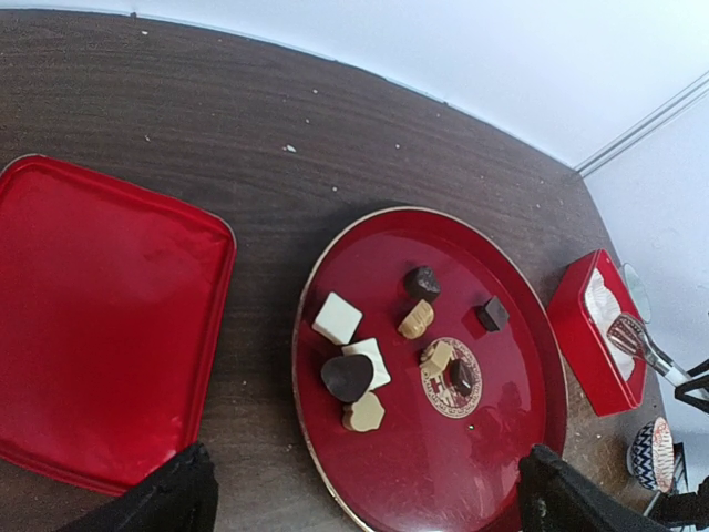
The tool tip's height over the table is 13.9 cm.
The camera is 23.0 cm above the table.
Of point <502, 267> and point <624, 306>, point <502, 267> is lower.
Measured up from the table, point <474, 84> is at 3.9 cm.
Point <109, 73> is 0.0 cm above the table.
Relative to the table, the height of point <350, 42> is 1.5 cm.
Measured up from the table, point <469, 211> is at 0.0 cm.
